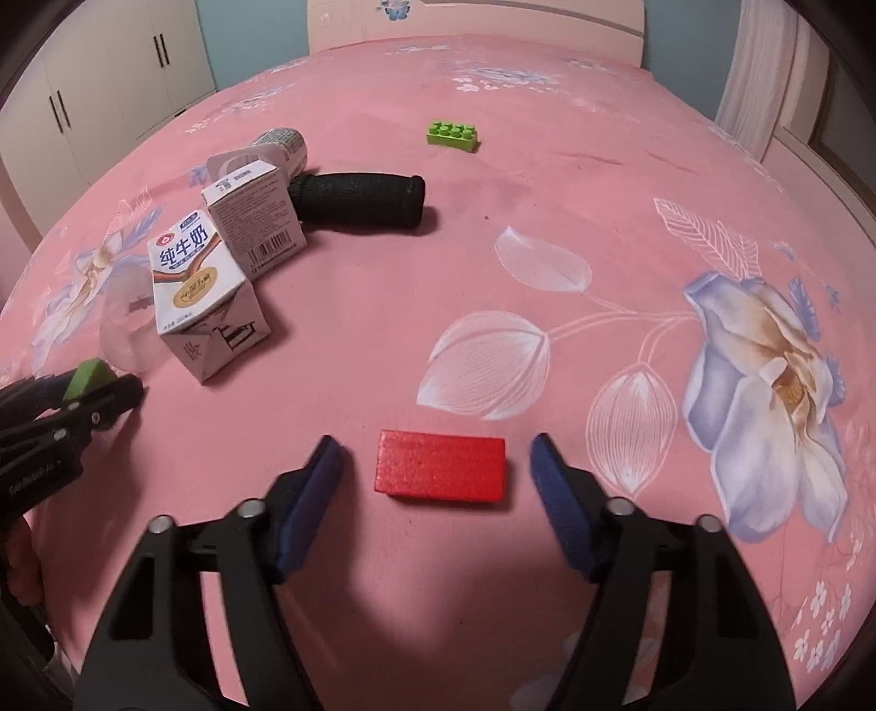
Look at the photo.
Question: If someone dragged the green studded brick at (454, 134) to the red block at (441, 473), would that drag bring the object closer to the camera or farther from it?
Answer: closer

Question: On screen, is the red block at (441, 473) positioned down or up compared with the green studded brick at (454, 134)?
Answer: down

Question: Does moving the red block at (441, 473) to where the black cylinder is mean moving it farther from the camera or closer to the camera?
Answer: farther

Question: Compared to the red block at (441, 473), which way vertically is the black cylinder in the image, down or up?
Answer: up

